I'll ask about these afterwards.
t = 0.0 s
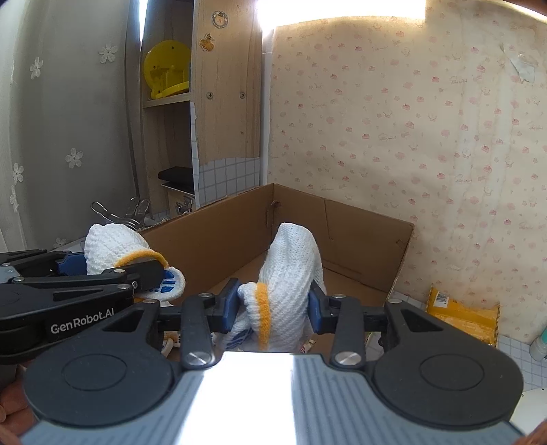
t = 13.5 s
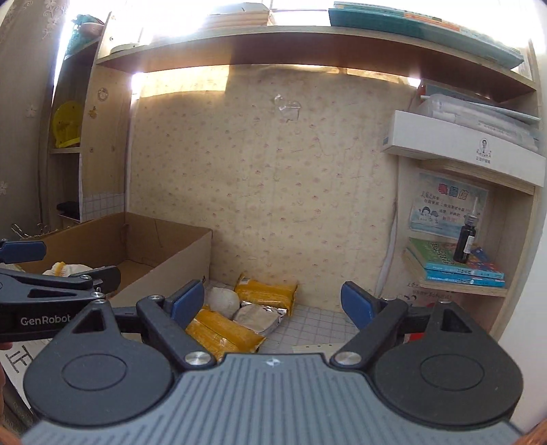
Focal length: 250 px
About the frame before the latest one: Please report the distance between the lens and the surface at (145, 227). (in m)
0.431 m

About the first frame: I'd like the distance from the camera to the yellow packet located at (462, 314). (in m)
0.243 m

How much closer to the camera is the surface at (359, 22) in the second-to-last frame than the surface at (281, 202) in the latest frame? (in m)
0.193 m

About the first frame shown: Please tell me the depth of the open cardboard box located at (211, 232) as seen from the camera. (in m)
0.317 m

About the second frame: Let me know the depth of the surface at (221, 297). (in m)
0.382 m

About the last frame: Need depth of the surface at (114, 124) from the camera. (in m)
0.459 m

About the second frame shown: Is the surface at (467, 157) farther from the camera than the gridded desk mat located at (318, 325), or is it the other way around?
The gridded desk mat located at (318, 325)

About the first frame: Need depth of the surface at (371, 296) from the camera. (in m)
0.332 m

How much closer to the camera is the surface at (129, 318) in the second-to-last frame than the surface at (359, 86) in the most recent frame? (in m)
0.282 m

